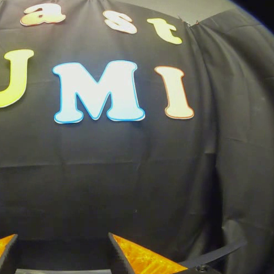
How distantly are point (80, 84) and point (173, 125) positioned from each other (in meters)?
0.430

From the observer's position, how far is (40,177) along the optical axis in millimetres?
590

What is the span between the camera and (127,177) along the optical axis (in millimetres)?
701

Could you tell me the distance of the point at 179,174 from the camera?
787mm

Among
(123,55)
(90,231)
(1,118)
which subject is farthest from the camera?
(123,55)

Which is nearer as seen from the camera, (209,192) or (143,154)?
(143,154)

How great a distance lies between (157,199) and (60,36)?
944 millimetres

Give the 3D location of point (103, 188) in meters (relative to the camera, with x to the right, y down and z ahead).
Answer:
(-0.123, 0.228, 0.668)

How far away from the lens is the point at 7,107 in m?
0.566

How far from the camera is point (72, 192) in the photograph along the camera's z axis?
2.055 ft

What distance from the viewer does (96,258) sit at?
0.650 metres

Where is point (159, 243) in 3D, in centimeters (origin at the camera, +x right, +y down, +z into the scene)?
(16.4, 59.0, 77.0)

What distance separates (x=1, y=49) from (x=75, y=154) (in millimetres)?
661

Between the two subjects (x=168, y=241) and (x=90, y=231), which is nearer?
(x=90, y=231)

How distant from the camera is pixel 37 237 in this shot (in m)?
0.558

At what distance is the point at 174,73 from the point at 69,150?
638 millimetres

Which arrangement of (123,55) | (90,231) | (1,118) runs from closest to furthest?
(1,118)
(90,231)
(123,55)

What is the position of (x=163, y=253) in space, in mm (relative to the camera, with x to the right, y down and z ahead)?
(211, 679, 787)

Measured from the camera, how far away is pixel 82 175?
0.644 metres

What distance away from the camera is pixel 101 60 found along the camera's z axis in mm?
713

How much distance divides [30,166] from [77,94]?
0.371 meters

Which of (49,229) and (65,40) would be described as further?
(65,40)

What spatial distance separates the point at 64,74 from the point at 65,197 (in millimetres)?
569
